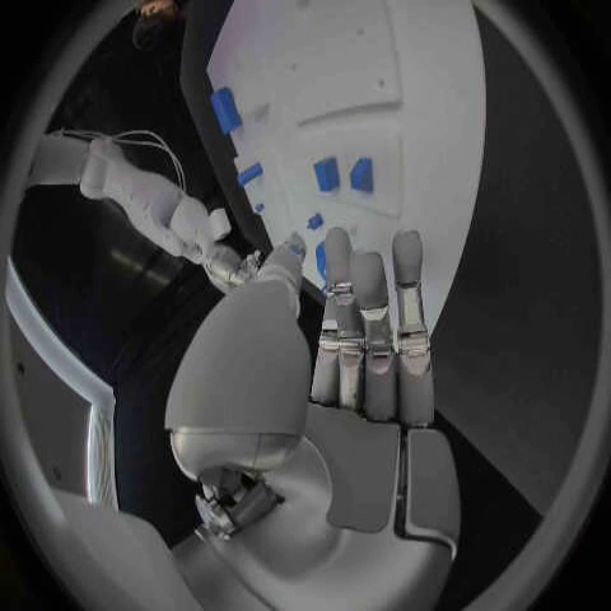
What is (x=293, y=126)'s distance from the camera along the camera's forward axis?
0.14m

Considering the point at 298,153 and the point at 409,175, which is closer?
the point at 409,175

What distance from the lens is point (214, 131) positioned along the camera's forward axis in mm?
337

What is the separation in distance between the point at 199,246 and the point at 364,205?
0.34 m

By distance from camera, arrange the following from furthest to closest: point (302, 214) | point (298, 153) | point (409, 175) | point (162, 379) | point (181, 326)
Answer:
point (181, 326)
point (162, 379)
point (302, 214)
point (298, 153)
point (409, 175)

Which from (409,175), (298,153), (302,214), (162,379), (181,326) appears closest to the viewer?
(409,175)

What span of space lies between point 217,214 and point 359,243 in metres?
0.28

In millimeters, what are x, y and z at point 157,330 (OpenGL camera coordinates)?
(-1353, -175, -1200)

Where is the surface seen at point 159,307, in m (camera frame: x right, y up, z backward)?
(-1.251, -0.010, -1.145)

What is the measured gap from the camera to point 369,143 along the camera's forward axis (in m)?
0.10

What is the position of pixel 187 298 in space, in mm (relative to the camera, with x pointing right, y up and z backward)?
(-1071, 54, -1327)

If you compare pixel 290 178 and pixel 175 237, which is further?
pixel 175 237

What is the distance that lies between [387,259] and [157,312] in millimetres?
1686

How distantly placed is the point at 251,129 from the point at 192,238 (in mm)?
204

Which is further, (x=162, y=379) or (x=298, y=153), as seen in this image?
(x=162, y=379)

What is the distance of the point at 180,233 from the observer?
0.924 feet

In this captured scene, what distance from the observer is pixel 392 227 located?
0.13 m

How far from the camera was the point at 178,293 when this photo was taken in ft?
4.07

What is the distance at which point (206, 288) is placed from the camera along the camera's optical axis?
1.32 m

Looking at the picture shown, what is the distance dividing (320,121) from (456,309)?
0.599 ft

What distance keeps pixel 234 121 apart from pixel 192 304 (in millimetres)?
1405

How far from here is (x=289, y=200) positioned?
231mm

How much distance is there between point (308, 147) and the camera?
144mm
